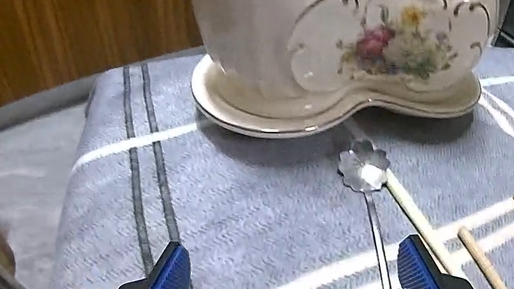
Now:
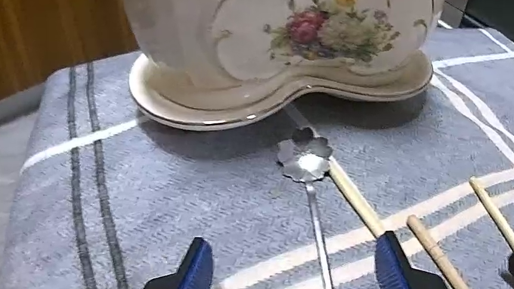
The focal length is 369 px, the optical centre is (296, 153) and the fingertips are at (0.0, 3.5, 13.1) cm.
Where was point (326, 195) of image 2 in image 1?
[384, 205]
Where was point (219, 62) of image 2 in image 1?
[291, 73]
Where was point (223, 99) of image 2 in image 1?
[288, 108]
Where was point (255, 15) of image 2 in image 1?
[330, 31]
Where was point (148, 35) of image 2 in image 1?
[219, 42]
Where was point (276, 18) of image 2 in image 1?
[349, 34]
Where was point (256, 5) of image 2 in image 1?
[331, 21]
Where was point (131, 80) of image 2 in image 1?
[194, 84]
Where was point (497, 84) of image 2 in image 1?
out of view
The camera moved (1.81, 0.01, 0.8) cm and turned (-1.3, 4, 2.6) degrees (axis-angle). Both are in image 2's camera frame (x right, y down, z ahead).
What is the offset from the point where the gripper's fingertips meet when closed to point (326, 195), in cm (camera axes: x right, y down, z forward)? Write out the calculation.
Same point in image 1: (384, 205)
Lens distortion: too large to triangulate
Depth ≈ 17.8 cm
Right of the camera = (x - centre x) × depth / focal length = (326 - 296) × 17.8 / 369 = 1.4 cm
Down from the camera = (y - centre y) × depth / focal length = (195 - 153) × 17.8 / 369 = 2.0 cm
From the fingertips = (right, down, depth) - fingertips = (1.4, 2.0, 17.8) - (0.0, 3.5, 13.1) = (1.4, -1.5, 4.7) cm
Would the fingertips close on that exact spot? no
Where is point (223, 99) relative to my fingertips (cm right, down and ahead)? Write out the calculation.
Same point in image 1: (288, 108)
Lens distortion: small
With the camera's turn undone = (288, 108) rotated by (1.3, -4, -2.6) degrees = (260, 100)
Parallax in x = 260 - 223 = 37 px
Pixels from centre = 260 - 296 = -36 px
Depth = (focal length × move right - pixels from centre × move ahead) / parallax = (369 × 1.81 - (-36) × 0.8) / 37 = (667.89 - (-28.8)) / 37 = 696.69 / 37 = 18.8 cm
Right of the camera = (x - centre x) × depth / focal length = (223 - 296) × 18.8 / 369 = -3.7 cm
Down from the camera = (y - centre y) × depth / focal length = (99 - 153) × 18.8 / 369 = -2.8 cm
From the fingertips = (right, down, depth) - fingertips = (-3.7, -2.8, 18.8) - (0.0, 3.5, 13.1) = (-3.7, -6.3, 5.7) cm
Would the fingertips close on that exact spot? no
